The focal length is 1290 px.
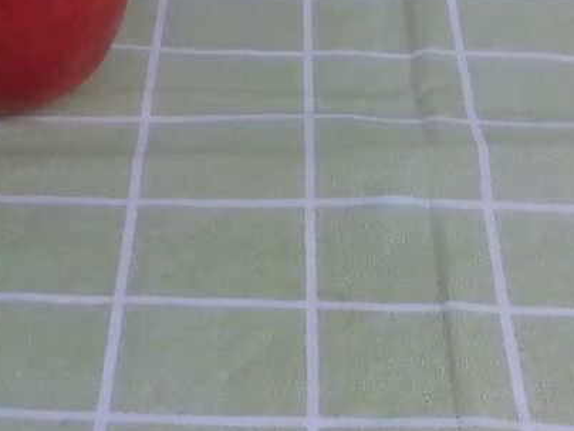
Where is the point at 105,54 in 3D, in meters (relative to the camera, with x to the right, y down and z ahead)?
(-0.056, -0.050, 0.403)

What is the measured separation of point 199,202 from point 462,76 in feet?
0.33

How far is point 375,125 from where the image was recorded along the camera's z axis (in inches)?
14.77

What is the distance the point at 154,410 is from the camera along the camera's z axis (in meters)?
0.28

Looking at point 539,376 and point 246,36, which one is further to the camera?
point 246,36

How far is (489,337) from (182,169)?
10.1 centimetres

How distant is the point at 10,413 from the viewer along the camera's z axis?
28.3cm

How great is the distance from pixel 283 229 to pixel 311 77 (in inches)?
2.88

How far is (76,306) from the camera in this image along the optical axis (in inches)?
12.28

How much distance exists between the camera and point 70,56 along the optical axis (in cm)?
35.8

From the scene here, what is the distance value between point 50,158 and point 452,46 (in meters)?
0.13

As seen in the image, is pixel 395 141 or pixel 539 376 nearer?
pixel 539 376

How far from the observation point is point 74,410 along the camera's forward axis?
11.21 inches

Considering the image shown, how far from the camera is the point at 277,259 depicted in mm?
327

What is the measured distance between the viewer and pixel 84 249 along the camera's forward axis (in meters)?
0.33

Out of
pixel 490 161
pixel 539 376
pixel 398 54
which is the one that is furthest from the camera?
pixel 398 54

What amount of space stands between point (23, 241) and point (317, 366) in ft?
0.28

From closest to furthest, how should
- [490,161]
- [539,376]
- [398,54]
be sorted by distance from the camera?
[539,376], [490,161], [398,54]

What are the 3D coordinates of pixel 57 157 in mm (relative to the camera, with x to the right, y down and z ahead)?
(-64, -16, 361)

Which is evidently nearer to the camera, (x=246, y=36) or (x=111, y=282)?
(x=111, y=282)

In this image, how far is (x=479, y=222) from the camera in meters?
0.34

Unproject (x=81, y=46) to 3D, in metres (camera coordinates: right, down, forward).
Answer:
(-0.057, -0.047, 0.359)

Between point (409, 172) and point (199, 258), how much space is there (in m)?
0.07
